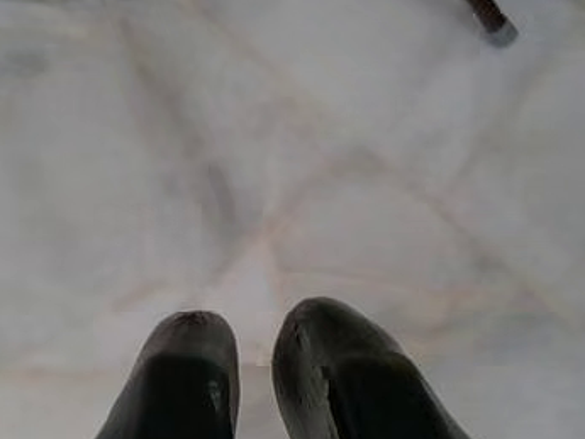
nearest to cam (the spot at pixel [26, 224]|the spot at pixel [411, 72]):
spot at pixel [26, 224]
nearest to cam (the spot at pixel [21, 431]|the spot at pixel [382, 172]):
spot at pixel [21, 431]
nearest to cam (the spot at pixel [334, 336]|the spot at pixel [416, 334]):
spot at pixel [334, 336]
